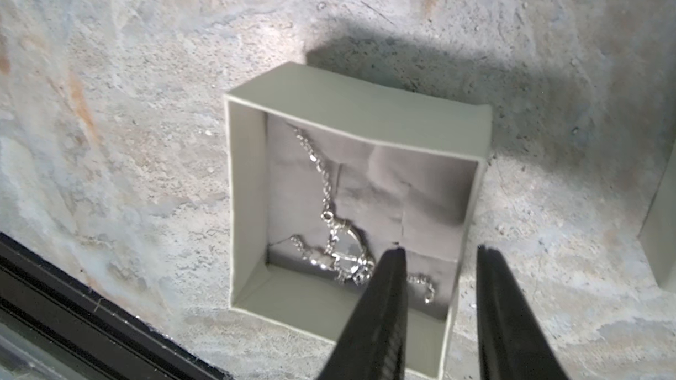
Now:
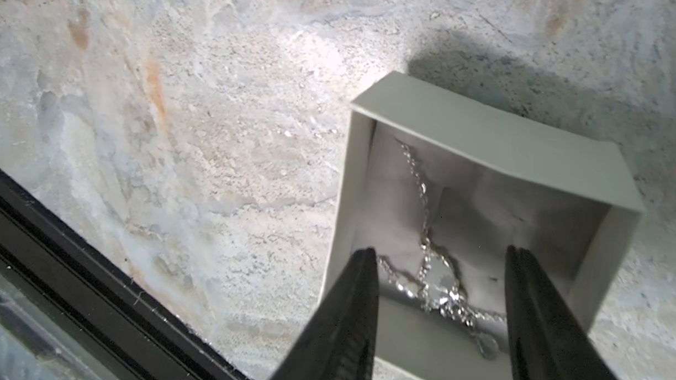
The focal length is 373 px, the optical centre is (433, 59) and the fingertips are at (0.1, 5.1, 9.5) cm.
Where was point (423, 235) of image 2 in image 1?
[326, 210]
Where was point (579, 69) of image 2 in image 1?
[455, 42]
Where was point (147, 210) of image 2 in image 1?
[92, 221]
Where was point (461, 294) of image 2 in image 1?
[369, 260]
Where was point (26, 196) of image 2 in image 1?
out of view
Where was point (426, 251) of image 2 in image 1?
[331, 224]
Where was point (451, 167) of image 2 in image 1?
[342, 144]
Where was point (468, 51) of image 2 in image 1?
[356, 36]
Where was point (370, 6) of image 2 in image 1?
[262, 3]
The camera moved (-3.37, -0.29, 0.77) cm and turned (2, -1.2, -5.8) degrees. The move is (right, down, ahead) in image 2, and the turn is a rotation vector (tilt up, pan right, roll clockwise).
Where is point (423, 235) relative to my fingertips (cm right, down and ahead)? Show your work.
Match in image 1: (326, 210)
Lens distortion: small
Corrected for the turn = (326, 210) rotated by (-2, 1.2, 5.8) degrees = (317, 213)
Parallax in x = 317 - 423 = -106 px
Pixels from centre = 317 - 433 = -116 px
Depth = (focal length * move right - pixels from centre * move ahead) / parallax = (373 * (-3.37) - (-116) * 0.77) / (-106) = (-1257.01 - (-89.32)) / (-106) = -1167.69 / (-106) = 11.0 cm
Right of the camera: about -0.3 cm
Down from the camera: about 4.9 cm
From the fingertips = (right, down, depth) - fingertips = (-0.3, 4.9, 11.0) - (0.1, 5.1, 9.5) = (-0.4, -0.2, 1.5) cm
Would closing now pinch that exact spot? maybe
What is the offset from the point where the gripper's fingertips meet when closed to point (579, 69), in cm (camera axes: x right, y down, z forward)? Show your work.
Match in image 1: (455, 42)
Lens distortion: small
Corrected for the turn = (455, 42) rotated by (-2, 1.2, 5.8) degrees = (464, 58)
Parallax in x = 464 - 579 = -115 px
Pixels from centre = 464 - 433 = 31 px
Depth = (focal length * move right - pixels from centre * move ahead) / parallax = (373 * (-3.37) - 31 * 0.77) / (-115) = (-1257.01 - 23.87) / (-115) = -1280.88 / (-115) = 11.1 cm
Right of the camera = (x - centre x) * depth / focal length = (579 - 433) * 11.1 / 373 = 4.3 cm
Down from the camera = (y - centre y) * depth / focal length = (69 - 59) * 11.1 / 373 = 0.3 cm
From the fingertips = (right, down, depth) - fingertips = (4.3, 0.3, 11.1) - (0.1, 5.1, 9.5) = (4.2, -4.8, 1.6) cm
Would closing now pinch that exact spot? no
